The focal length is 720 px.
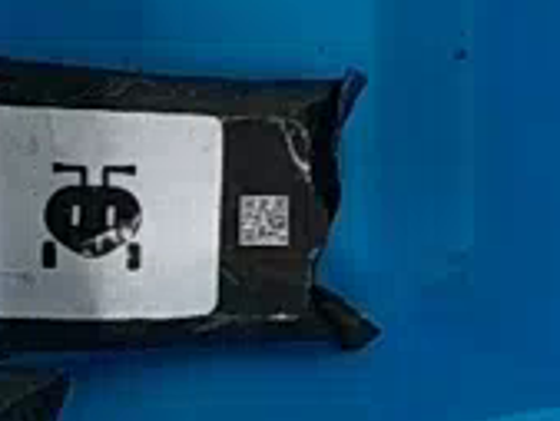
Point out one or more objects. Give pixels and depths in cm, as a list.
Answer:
- black packet (124, 207): 19.3 cm

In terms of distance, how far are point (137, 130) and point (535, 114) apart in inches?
4.72

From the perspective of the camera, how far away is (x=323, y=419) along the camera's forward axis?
180mm

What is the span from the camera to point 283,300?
8.00 inches

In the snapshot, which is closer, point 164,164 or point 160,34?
point 164,164

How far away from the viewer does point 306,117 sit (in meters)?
0.201

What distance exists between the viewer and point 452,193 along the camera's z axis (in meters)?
0.248

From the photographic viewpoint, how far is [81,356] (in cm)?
20.8

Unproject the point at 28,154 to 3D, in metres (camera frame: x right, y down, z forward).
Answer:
(-0.065, -0.015, 0.190)

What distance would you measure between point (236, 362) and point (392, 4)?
12.6 cm

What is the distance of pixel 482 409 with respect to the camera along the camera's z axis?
0.618 feet

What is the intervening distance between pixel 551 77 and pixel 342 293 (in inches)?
3.81

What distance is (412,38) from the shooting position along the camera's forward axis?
0.239 m

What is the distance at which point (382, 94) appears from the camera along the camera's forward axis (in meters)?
0.239

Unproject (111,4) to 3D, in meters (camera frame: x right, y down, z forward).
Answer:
(-0.051, -0.062, 0.217)

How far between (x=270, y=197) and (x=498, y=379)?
0.277 feet

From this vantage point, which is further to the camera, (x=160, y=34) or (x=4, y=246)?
(x=160, y=34)

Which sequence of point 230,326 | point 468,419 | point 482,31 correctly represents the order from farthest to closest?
point 482,31 > point 230,326 > point 468,419
